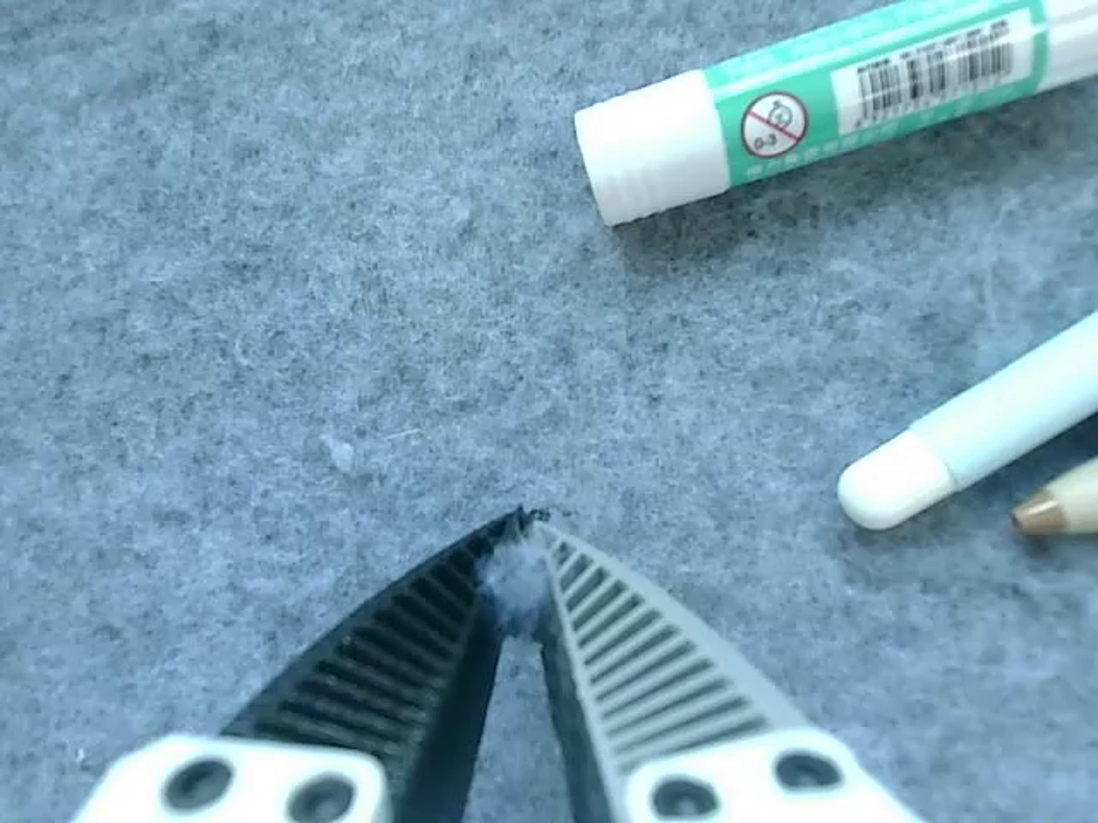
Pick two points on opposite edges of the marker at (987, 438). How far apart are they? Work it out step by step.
Real size: about 1.2 cm
Edges: (960, 394), (1003, 465)
Apparent size = sqrt((1003 - 960)^2 + (465 - 394)^2) = 83 px
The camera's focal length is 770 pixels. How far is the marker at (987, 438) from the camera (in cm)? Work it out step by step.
Distance = focal length * real size / apparent size = 770 * 1.2 / 83 = 11.1 cm
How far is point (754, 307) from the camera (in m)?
0.131
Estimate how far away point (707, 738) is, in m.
0.080
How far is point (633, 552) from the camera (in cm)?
13.3
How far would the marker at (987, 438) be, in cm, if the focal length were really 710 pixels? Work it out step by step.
Distance = focal length * real size / apparent size = 710 * 1.2 / 83 = 10.3 cm
